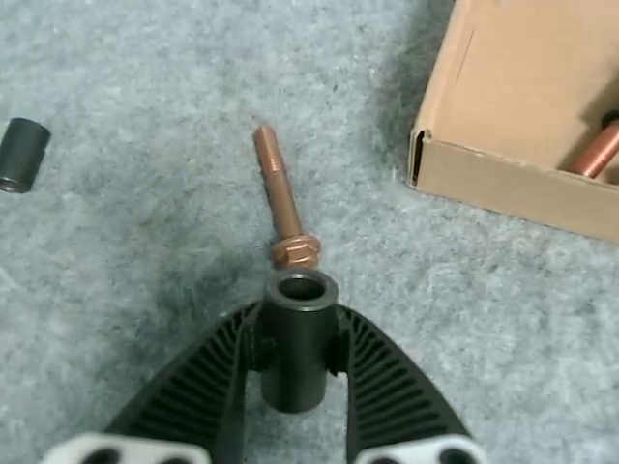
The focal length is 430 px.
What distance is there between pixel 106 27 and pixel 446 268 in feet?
0.799

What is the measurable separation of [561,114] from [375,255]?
0.354ft

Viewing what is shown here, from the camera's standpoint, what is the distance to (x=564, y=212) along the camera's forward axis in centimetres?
16.1

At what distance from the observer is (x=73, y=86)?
245 millimetres

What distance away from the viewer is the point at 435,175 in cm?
17.2

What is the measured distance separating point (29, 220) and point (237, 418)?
0.176m

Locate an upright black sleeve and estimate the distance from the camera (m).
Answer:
(301, 353), 0.113 m

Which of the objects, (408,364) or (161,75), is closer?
(408,364)

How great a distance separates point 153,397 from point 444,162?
124 mm

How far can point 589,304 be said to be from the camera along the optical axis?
16.1cm

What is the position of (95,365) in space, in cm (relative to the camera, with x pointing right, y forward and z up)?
(-9.0, 17.4, -5.3)

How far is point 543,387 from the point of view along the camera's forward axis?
15.1 centimetres

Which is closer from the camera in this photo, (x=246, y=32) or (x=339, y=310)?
(x=339, y=310)

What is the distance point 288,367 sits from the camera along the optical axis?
11.5 cm

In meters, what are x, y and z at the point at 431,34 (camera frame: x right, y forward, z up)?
(0.058, 0.230, 0.104)

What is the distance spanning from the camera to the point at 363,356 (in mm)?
103

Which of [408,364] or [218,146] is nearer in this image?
[408,364]

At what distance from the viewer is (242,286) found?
181 millimetres
